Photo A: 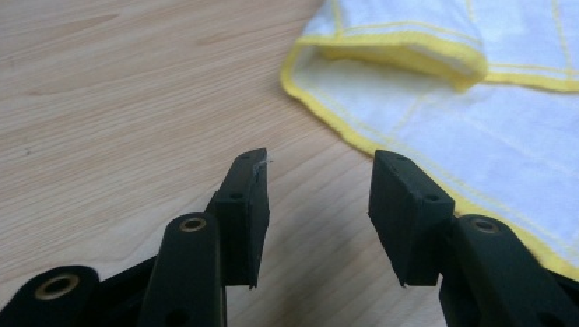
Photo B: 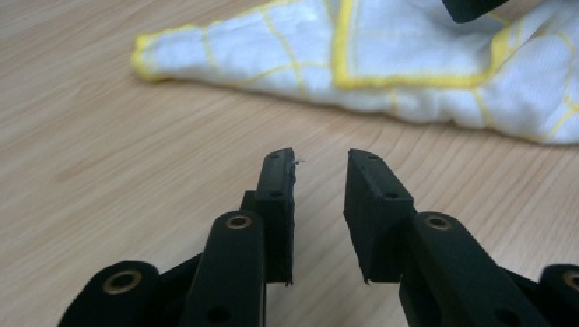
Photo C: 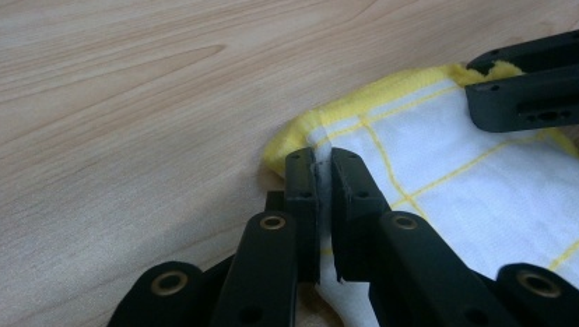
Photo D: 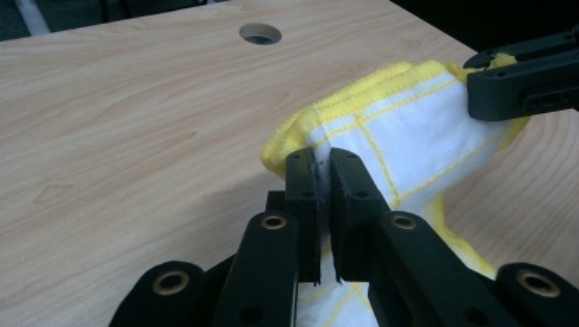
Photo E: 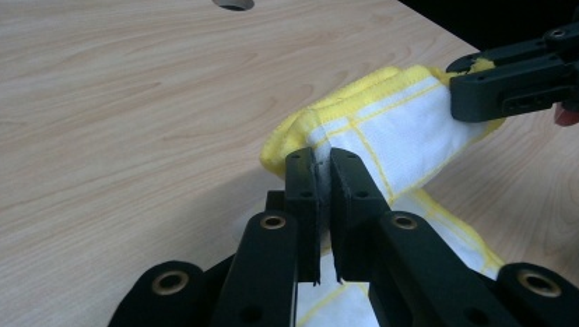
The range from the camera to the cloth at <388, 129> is 11.0 centimeters.
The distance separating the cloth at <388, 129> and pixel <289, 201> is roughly 5.4 centimeters.
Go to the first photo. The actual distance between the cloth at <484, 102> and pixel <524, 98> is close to 2.3 centimeters.
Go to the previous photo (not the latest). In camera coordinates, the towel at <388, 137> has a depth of 10.6 centimeters.
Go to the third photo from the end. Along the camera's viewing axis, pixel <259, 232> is 6.8 centimeters out.
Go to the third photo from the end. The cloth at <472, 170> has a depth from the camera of 11.2 centimeters.
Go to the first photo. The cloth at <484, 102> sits 15.8 centimeters from the camera.
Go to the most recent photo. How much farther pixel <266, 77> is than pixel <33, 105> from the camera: 6.8 centimeters.
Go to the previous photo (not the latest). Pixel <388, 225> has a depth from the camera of 6.9 centimeters.
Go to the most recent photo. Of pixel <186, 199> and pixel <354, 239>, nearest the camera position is pixel <354, 239>.
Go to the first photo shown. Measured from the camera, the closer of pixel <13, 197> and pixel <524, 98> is pixel <13, 197>.
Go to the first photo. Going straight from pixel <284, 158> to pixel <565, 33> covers 17.7 centimeters.
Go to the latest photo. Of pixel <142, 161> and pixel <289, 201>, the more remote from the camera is pixel <142, 161>.
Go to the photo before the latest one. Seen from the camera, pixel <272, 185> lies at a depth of 22.5 centimeters.
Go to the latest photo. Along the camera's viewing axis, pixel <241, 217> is 18.6 centimeters out.
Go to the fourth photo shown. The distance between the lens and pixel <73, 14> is 139.3 centimeters.
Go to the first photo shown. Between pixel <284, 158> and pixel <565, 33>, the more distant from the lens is pixel <565, 33>.
